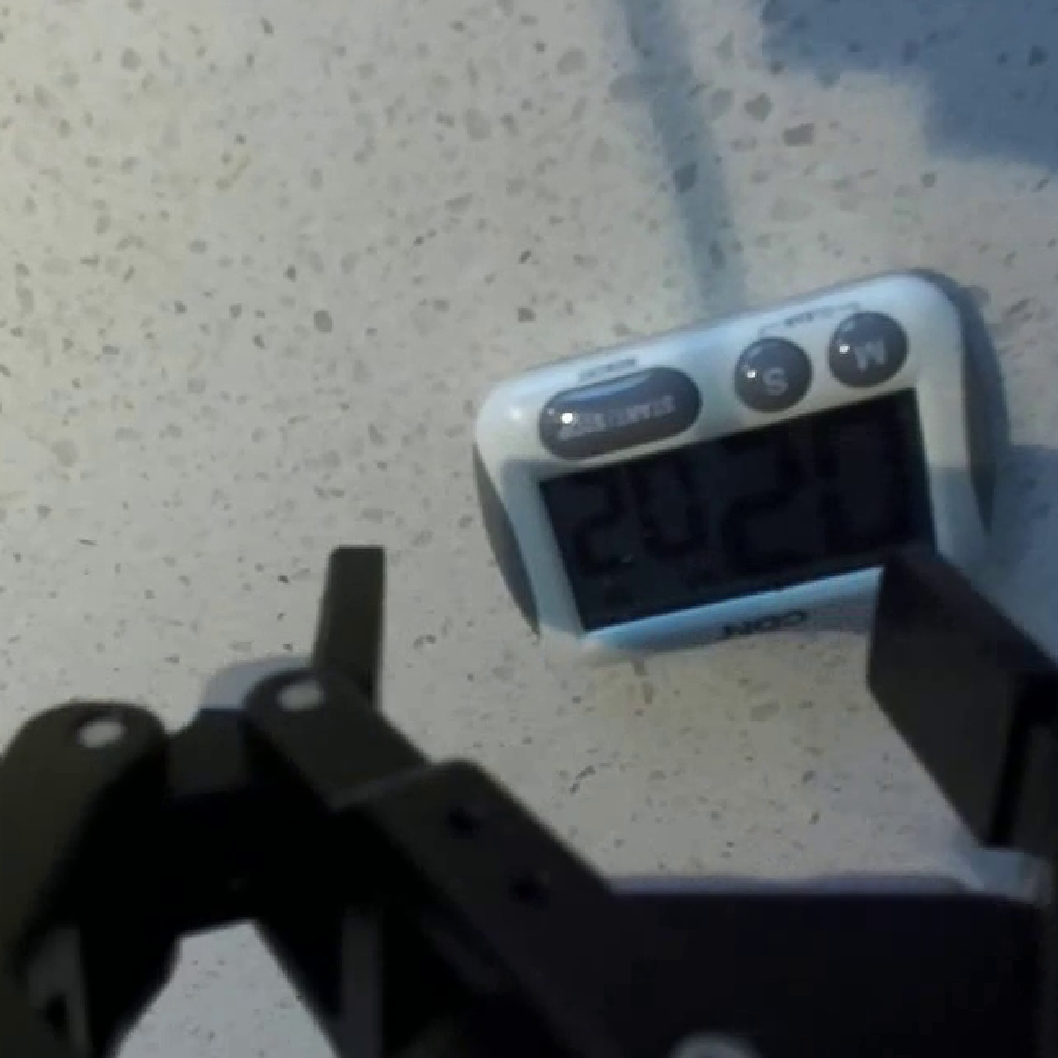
length of the white gadget ... 8.8 centimetres
